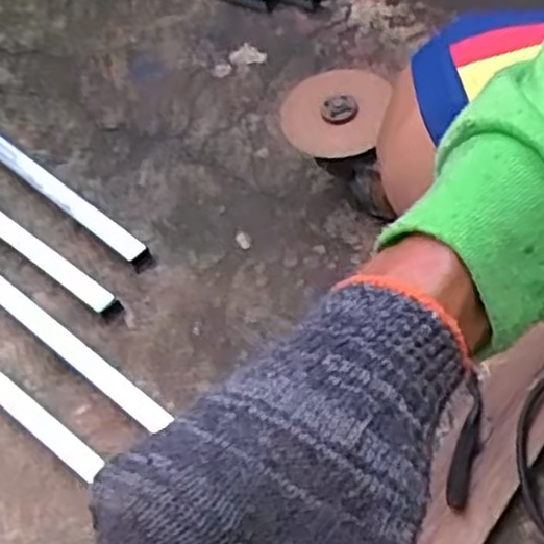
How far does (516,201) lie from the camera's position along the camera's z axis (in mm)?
248

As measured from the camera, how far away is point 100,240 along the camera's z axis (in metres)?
0.739

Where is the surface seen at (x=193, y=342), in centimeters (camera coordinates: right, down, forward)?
(-6.3, 5.8, 68.6)

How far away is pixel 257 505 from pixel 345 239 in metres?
0.533

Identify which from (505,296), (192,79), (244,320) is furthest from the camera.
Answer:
(192,79)

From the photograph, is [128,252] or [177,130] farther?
[177,130]

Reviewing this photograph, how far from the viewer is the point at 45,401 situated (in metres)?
0.676

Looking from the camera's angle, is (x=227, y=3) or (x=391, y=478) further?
(x=227, y=3)

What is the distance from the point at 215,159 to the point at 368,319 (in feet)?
1.870

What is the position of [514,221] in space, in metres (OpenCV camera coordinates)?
(0.074, -0.016, 0.247)

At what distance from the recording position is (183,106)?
82.3 cm

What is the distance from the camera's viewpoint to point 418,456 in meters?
0.215

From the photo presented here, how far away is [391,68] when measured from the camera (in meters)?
0.809

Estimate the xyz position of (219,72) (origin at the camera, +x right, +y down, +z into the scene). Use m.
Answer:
(-0.050, -0.197, 0.847)

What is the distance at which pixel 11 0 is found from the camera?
954 mm

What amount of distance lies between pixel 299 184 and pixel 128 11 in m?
0.302

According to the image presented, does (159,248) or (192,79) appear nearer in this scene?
(159,248)

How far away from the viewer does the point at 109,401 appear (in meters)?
0.658

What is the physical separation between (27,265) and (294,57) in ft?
1.086

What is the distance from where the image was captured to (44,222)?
0.767 metres

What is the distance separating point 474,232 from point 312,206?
1.641 ft

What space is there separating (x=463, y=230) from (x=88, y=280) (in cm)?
51.0

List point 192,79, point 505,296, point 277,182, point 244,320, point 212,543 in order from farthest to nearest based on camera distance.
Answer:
point 192,79
point 277,182
point 244,320
point 505,296
point 212,543
